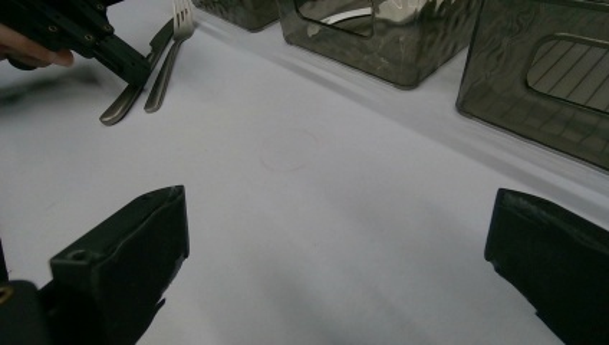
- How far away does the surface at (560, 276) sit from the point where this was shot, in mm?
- Looks like 67 mm.
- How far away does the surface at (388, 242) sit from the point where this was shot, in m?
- The depth is 0.155 m.
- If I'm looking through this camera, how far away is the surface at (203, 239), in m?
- 0.174 m from the camera.
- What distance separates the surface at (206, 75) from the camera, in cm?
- It's roughly 29.2 cm from the lens.
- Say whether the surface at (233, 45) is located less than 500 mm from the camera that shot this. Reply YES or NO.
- YES
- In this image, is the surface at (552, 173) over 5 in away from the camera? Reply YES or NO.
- YES
